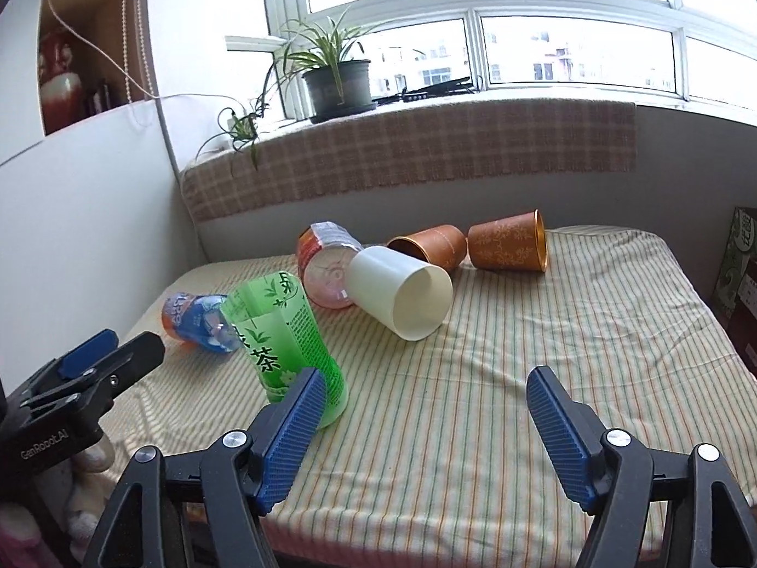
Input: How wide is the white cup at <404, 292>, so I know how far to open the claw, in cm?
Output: 6.6 cm
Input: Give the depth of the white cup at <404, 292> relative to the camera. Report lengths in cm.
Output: 30.2 cm
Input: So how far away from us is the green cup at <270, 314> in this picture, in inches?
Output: 7.3 in
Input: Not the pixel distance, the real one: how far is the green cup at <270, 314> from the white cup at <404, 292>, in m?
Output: 0.137 m
